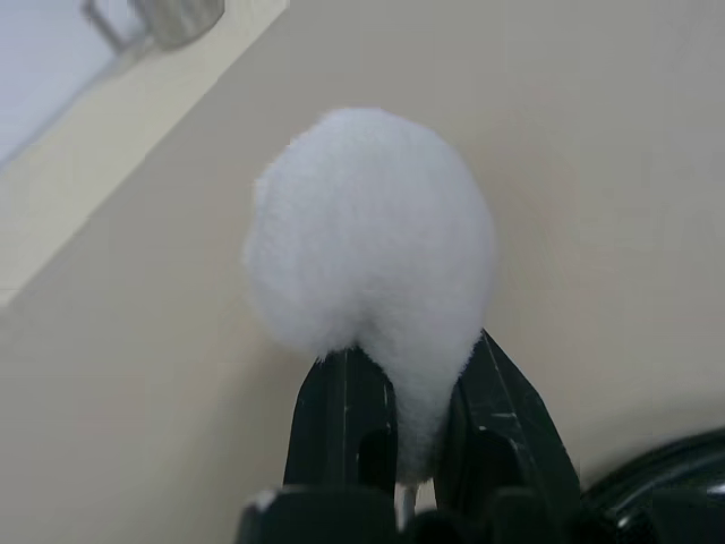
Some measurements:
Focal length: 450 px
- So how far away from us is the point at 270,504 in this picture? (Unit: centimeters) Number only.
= 4.9
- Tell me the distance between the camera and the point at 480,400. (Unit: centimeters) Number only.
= 6.2
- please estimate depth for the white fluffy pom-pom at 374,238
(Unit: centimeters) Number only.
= 6.4
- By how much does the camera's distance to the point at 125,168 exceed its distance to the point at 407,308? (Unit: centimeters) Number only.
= 31.1
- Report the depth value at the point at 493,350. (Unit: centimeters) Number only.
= 6.9
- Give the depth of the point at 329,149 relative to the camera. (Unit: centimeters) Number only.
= 6.7
